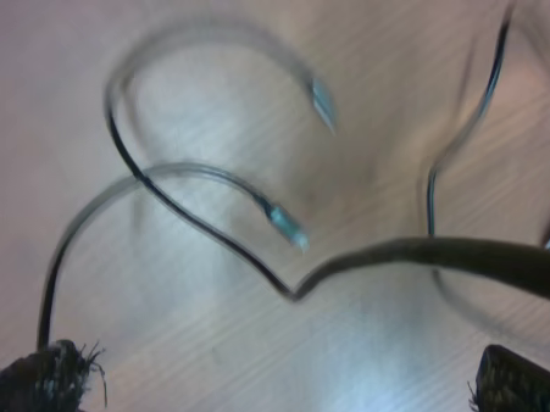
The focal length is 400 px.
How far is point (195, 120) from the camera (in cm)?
29.4
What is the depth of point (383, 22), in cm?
29.1
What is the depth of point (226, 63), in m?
0.289
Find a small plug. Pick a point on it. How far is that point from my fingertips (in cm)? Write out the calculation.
Where the fingertips would meet: pixel (285, 362), depth ≈ 9.5 cm
Small plug: pixel (285, 224), depth ≈ 30.9 cm
Forward = object depth - fingertip depth = 30.9 - 9.5 = 21.4 cm
Right of the fingertips ≈ 0.0 cm
Down from the fingertips ≈ -2.9 cm
Straight-line distance = √(forward² + right² + down²) = √(21.4² + 0.0² + (-2.9)²) = 21.6 cm
